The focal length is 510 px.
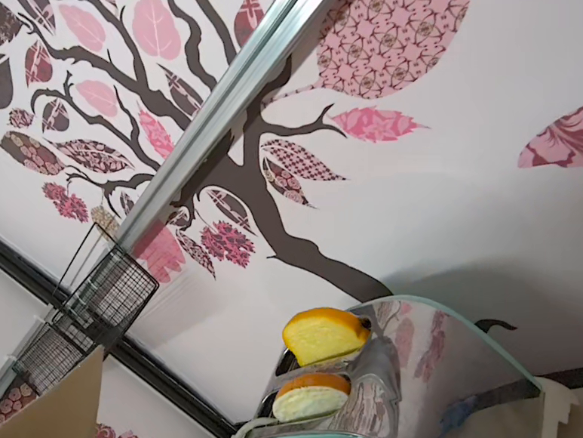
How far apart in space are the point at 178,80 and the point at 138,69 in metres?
0.049

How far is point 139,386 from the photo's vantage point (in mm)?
1037

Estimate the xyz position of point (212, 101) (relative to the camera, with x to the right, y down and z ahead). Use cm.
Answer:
(-7.8, -10.3, 47.8)

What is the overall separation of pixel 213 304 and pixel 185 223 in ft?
0.572

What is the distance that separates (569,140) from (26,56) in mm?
562

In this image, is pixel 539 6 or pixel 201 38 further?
pixel 201 38

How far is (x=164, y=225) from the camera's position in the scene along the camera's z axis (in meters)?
0.710

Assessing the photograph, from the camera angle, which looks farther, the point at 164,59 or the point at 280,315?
the point at 280,315

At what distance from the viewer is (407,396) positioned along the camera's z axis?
1.380 ft

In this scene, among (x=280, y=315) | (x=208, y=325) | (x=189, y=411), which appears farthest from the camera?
(x=189, y=411)

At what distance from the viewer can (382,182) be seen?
52.1 centimetres

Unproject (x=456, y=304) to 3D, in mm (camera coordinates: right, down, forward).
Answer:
(177, 90, 595)

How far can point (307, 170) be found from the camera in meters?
0.544

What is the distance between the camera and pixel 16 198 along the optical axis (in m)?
0.821

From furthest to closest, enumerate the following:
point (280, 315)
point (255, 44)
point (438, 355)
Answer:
point (280, 315), point (438, 355), point (255, 44)

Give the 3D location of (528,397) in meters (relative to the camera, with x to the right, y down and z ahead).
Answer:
(0.206, 0.150, 0.484)

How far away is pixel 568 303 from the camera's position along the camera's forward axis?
527 mm

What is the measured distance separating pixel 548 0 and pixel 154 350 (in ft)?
2.934

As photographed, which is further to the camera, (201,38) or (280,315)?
(280,315)

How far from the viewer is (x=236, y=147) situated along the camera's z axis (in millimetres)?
561

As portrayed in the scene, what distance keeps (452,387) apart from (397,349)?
0.051 m

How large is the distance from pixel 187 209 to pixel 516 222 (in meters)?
0.381

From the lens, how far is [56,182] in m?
0.741
